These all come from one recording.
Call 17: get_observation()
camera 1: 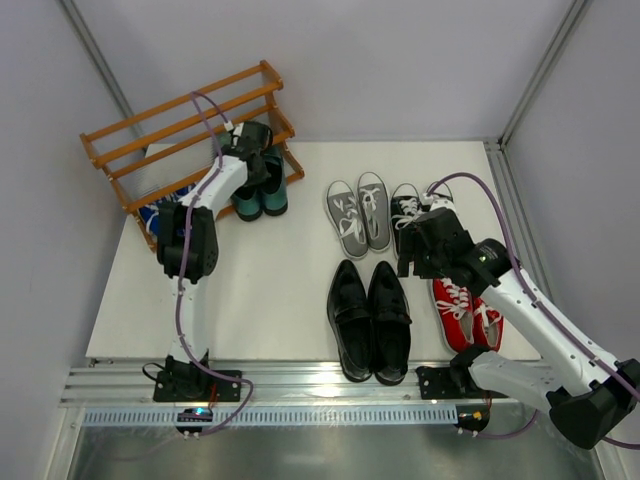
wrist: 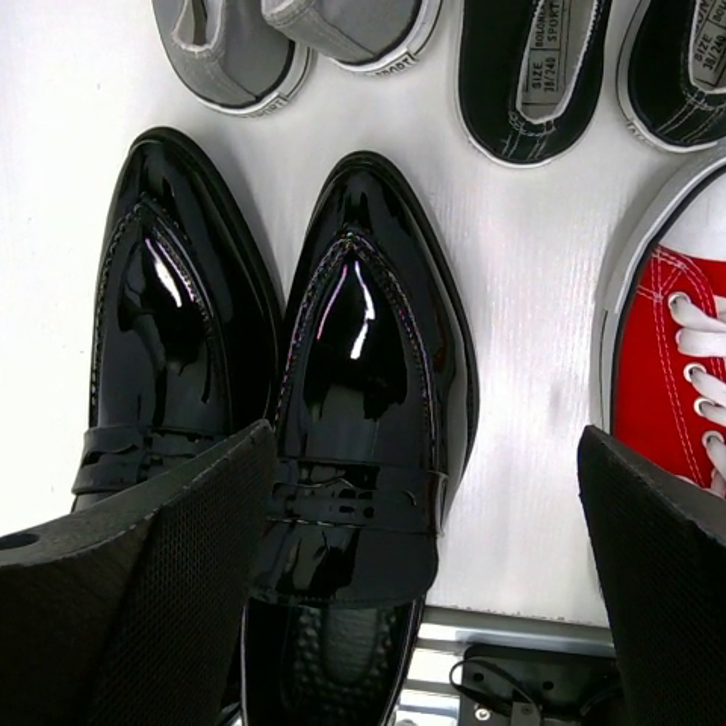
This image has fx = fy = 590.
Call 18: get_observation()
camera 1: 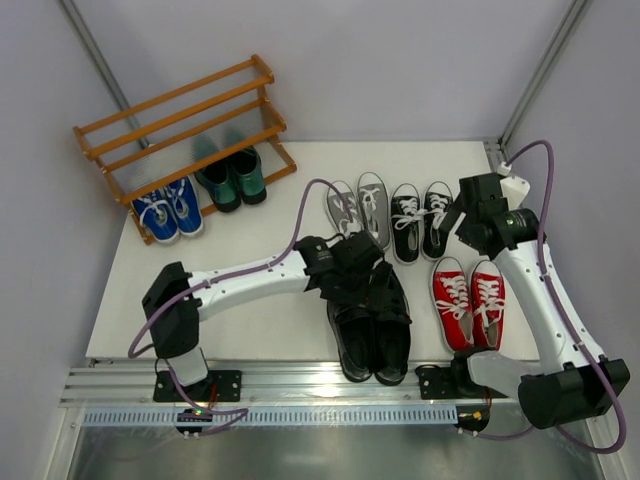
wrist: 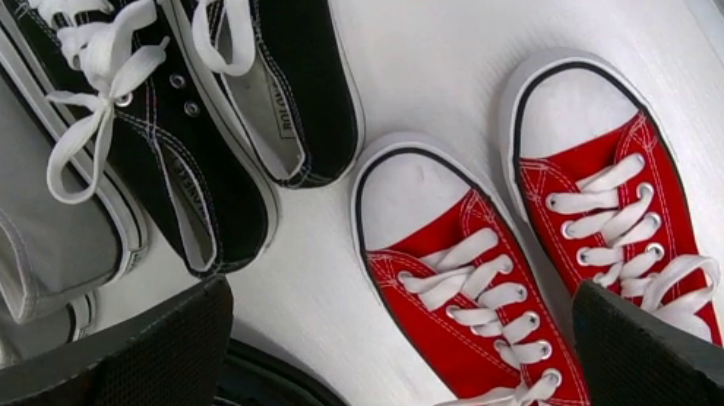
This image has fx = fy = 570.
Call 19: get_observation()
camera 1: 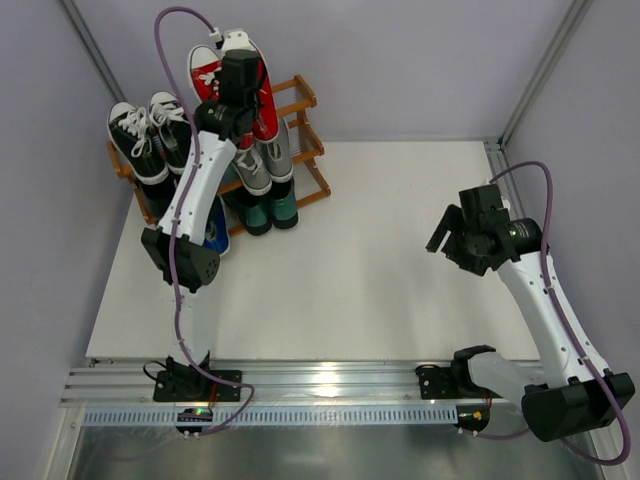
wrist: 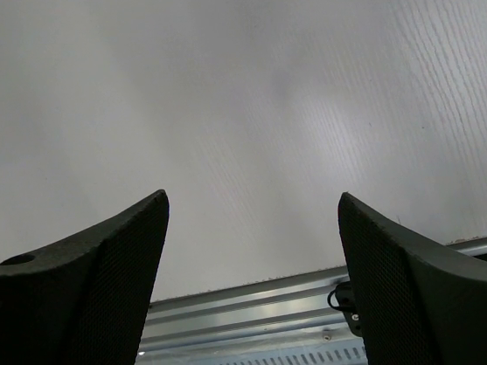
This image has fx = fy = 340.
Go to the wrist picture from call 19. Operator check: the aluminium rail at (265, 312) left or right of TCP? right
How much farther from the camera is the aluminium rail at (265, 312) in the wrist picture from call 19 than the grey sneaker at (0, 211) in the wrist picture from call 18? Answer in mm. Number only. 129
